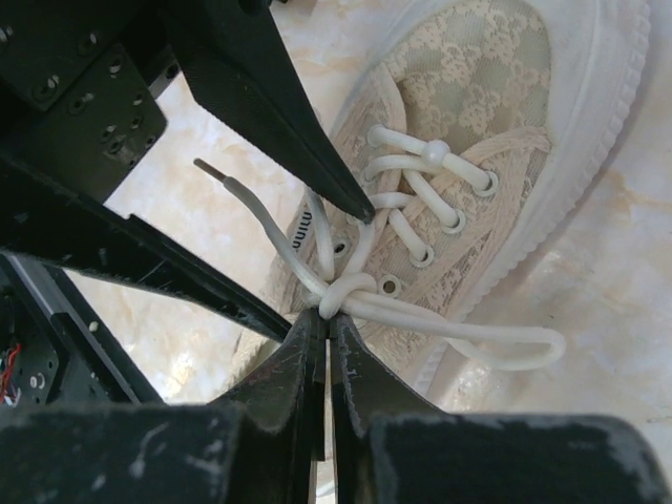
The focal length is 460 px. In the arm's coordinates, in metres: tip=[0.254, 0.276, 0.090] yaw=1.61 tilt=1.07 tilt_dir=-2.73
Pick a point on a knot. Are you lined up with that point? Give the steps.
Knot: at (353, 282)
Where the gripper would land if it went straight down: (421, 310)
Offset right in the image ≈ 0.010 m, after correcting for the viewing angle (in raw pixels, the point is left of the landing spot)
Offset up in the image ≈ 0.012 m
Image right, in the arm's axes = (cos(yaw), sin(yaw)) = (cos(1.61), sin(1.61)) = (-0.039, 0.999)
Image up, in the arm's axes = (-sin(yaw), cos(yaw)) = (-0.999, -0.039)
Move = offset right × image right + offset up × image up = 0.010 × (-0.039, 0.999) + 0.012 × (-0.999, -0.039) = (-0.012, 0.010) m
New position = tip + move = (0.254, 0.276) + (-0.012, 0.010) = (0.242, 0.286) m
Length of the move = √((-0.012)² + 0.010²) = 0.016 m
Lined up (within 0.02 m)? 0.016 < 0.02, so yes
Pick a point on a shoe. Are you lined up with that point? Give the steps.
Shoe: at (479, 123)
Where the gripper would land if it went straight down: (421, 310)
Offset right in the image ≈ 0.040 m
Offset up in the image ≈ 0.070 m
Image right, in the arm's axes = (cos(yaw), sin(yaw)) = (cos(1.61), sin(1.61)) = (-0.039, 0.999)
Image up, in the arm's axes = (-sin(yaw), cos(yaw)) = (-0.999, -0.039)
Move = offset right × image right + offset up × image up = 0.040 × (-0.039, 0.999) + 0.070 × (-0.999, -0.039) = (-0.071, 0.037) m
New position = tip + move = (0.254, 0.276) + (-0.071, 0.037) = (0.183, 0.313) m
Length of the move = √((-0.071)² + 0.037²) = 0.080 m
Lined up (within 0.02 m)? 0.080 ≥ 0.02, so no
